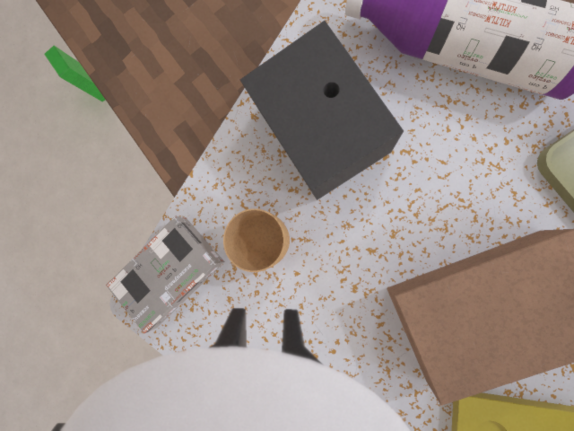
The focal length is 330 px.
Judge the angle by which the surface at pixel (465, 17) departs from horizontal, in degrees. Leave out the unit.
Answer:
24
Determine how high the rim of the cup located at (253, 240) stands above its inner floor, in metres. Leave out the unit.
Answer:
0.036
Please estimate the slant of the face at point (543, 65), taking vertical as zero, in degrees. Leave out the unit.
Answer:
36
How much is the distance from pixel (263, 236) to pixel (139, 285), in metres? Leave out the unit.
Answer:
0.125
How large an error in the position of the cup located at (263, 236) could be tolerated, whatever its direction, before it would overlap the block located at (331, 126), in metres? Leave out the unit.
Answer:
0.037
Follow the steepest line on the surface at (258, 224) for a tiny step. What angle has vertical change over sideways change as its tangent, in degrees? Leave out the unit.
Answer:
0
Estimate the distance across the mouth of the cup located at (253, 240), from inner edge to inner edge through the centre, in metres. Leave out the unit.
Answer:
0.051
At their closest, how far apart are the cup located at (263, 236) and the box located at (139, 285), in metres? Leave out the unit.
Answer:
0.018
